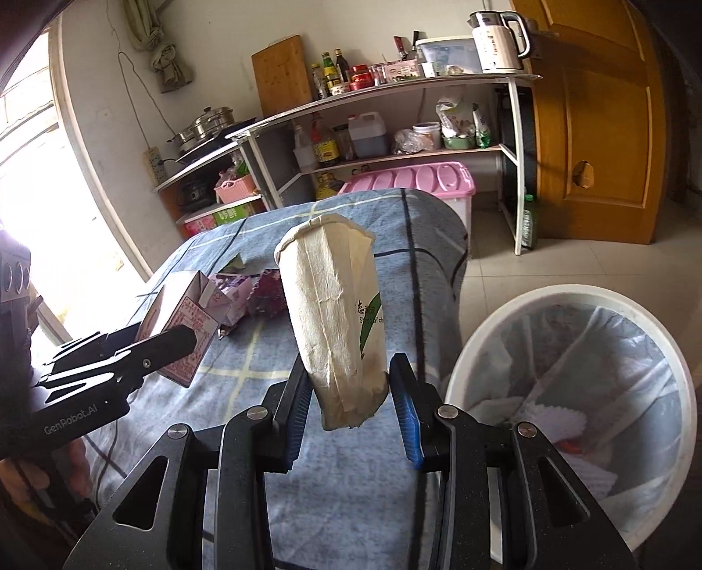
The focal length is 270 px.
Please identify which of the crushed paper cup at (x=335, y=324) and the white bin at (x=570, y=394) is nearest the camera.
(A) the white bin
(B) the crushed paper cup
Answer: B
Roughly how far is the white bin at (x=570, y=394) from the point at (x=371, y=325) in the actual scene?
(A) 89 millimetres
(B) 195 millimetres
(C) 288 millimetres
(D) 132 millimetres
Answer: C
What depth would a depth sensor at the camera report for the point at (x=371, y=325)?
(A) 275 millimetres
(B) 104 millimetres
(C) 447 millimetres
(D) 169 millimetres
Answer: B
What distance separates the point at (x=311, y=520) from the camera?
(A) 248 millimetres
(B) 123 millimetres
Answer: B
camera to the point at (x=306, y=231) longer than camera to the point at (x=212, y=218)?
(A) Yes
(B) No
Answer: B
